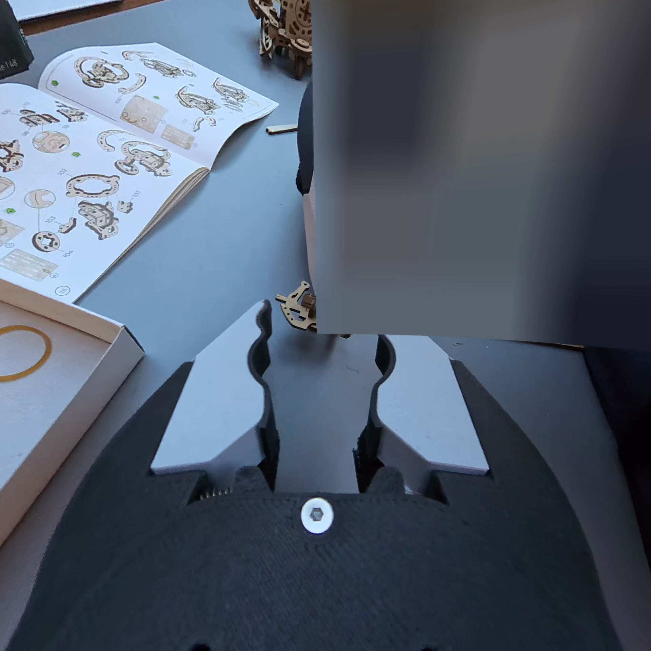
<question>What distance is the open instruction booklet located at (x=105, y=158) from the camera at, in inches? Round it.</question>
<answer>Somewhere near 7 inches.</answer>
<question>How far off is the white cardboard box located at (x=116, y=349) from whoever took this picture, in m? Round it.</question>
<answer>Depth: 0.12 metres.</answer>
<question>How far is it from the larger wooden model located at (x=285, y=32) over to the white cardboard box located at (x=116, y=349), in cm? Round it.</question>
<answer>About 41 centimetres, straight-line.</answer>
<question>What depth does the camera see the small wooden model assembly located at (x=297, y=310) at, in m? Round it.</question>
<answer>I'd estimate 0.16 metres.</answer>
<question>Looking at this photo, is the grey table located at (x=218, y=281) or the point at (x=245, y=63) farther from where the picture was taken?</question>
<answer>I'd go with the point at (x=245, y=63).</answer>
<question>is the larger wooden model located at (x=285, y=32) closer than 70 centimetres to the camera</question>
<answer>Yes.</answer>
